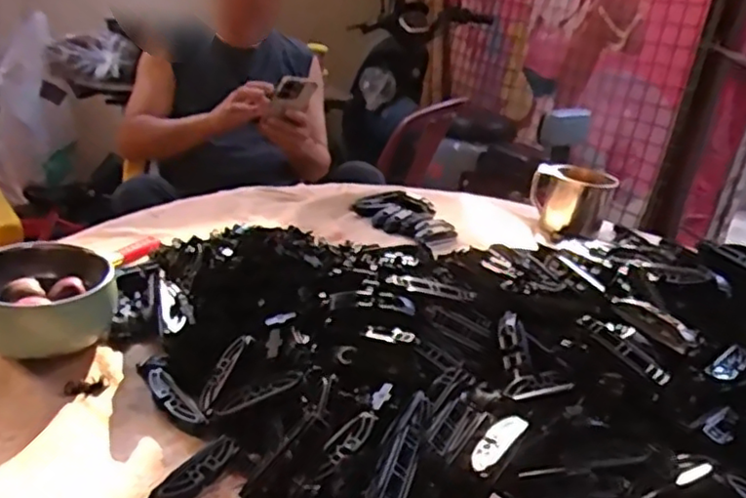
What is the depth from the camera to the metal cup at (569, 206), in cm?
98.9
